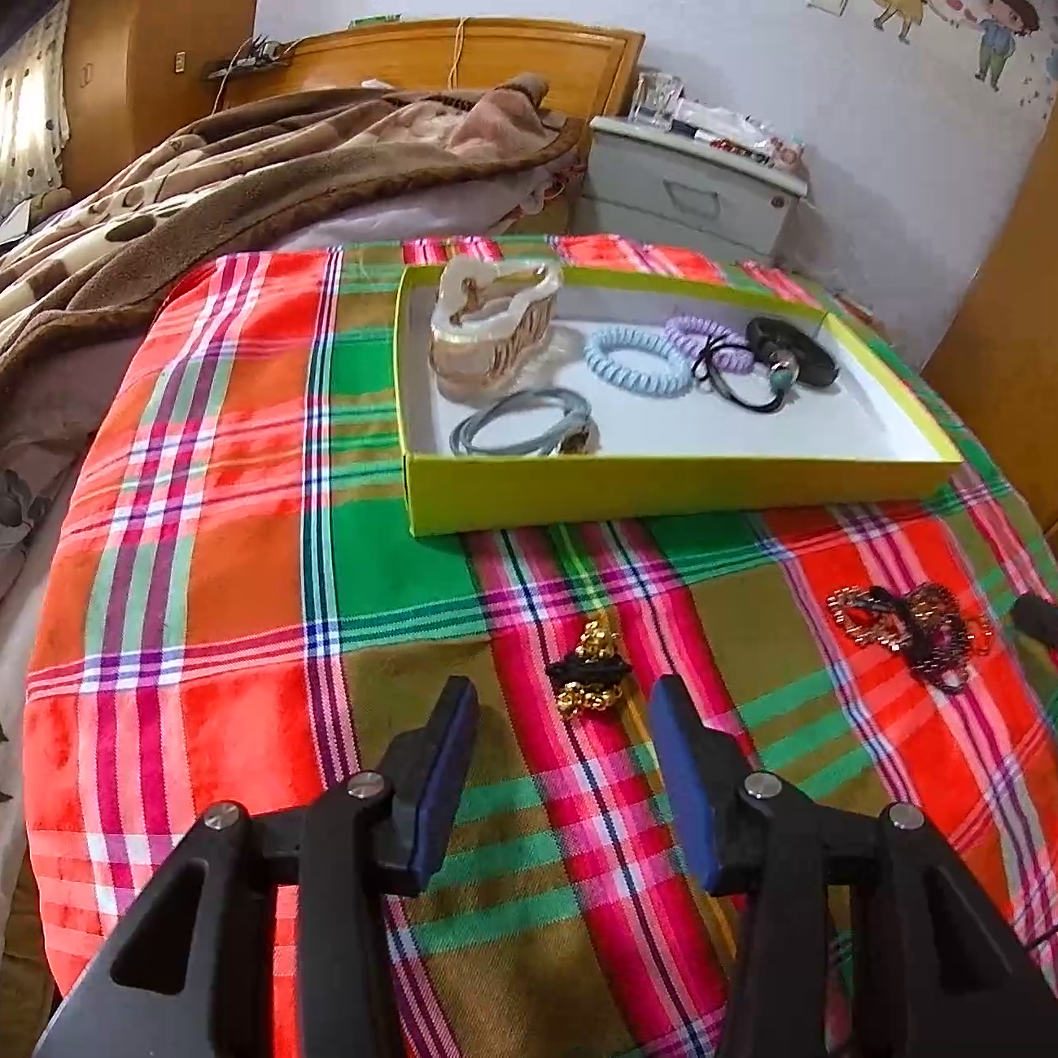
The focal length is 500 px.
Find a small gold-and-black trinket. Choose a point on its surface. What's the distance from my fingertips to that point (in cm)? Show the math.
Where the fingertips would meet: pixel (560, 690), depth ≈ 13.1 cm
Small gold-and-black trinket: pixel (592, 680), depth ≈ 13.2 cm
Ahead = object depth - fingertip depth = 13.2 - 13.1 = 0.1 cm
Right of the fingertips ≈ 0.8 cm
Down from the fingertips ≈ -0.2 cm
Distance = sqrt(ahead^2 + right^2 + down^2) = sqrt(0.1^2 + 0.8^2 + (-0.2)^2) = 0.8 cm
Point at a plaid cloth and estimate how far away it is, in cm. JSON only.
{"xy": [244, 570], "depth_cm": 13.6}
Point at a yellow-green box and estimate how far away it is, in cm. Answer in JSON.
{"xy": [651, 489], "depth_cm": 16.2}
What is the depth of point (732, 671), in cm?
15.0
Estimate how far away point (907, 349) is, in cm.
110.2
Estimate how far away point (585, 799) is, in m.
0.12
